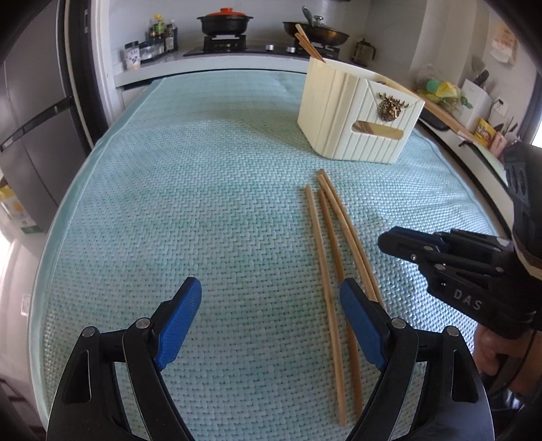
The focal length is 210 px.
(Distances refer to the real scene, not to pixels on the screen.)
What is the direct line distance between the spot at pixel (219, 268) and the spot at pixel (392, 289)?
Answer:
15.7 centimeters
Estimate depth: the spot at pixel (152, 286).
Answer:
14.6 centimeters
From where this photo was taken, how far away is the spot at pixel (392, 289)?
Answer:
16.4 centimeters
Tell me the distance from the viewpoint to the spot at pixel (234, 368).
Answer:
11.8 centimeters
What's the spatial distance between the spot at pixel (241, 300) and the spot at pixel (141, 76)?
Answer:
77.4 centimeters
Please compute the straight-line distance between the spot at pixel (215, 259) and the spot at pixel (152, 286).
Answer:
5.9 centimeters
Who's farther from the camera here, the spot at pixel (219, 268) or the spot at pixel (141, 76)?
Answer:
The spot at pixel (141, 76)
